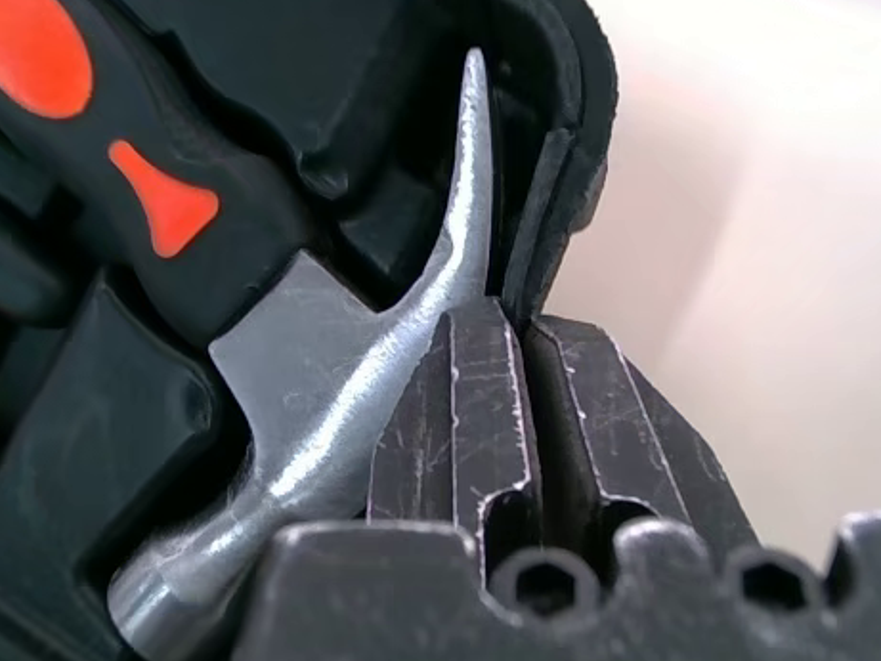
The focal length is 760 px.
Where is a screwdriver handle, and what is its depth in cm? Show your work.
Pixel: (209, 220)
Endpoints: (20, 148), (136, 32)
Size in pixels = √((136 − 20)² + (148 − 32)²) = 164 px
True size ≈ 2.4 cm
Distance from the camera = focal length × true size / size in pixels = 760 × 2.4 / 164 = 11.1 cm
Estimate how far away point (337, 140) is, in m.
0.104
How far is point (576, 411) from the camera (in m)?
0.069
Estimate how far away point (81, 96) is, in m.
0.106
